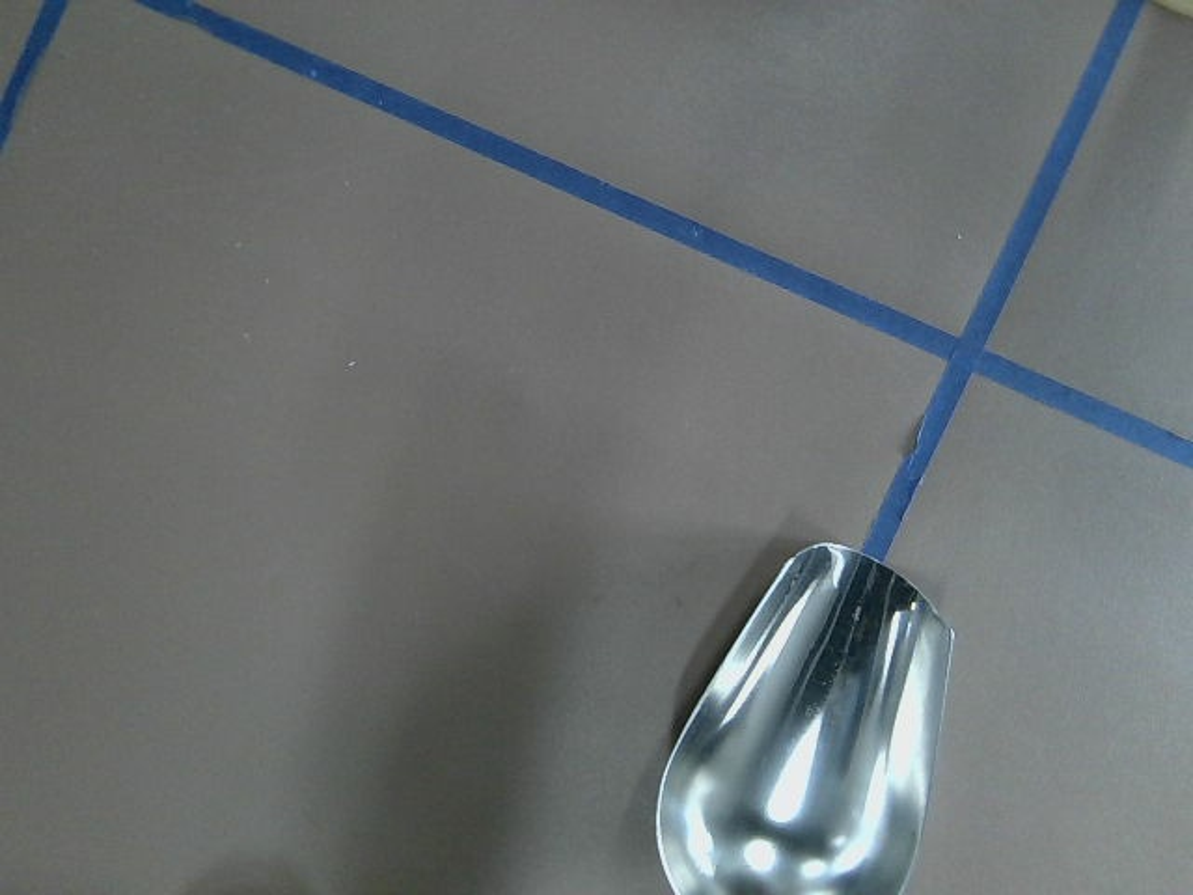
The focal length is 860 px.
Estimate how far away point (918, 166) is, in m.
0.343
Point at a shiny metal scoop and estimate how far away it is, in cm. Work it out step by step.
Pixel: (793, 793)
Edges: (696, 709), (935, 749)
Span in pixels = √((935 − 696)² + (749 − 709)²) = 242 px
True span ≈ 9.3 cm
Depth = focal length × true span ÷ span in pixels = 860 × 9.3 ÷ 242 = 33.0 cm
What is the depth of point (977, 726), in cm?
34.6
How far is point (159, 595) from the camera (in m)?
0.356
